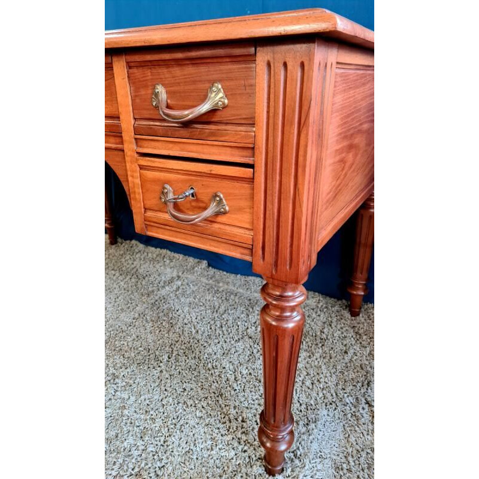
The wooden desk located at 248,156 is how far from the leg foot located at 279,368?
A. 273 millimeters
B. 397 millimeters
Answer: B
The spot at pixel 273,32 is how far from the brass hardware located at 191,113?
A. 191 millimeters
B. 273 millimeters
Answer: A
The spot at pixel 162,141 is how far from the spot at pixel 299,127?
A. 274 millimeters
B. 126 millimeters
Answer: A
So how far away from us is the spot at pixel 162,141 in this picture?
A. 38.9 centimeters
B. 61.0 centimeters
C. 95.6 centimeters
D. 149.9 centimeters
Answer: C
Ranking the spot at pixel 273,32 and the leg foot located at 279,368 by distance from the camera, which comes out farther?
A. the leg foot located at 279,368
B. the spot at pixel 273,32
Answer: A
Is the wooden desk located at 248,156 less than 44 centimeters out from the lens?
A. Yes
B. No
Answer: B
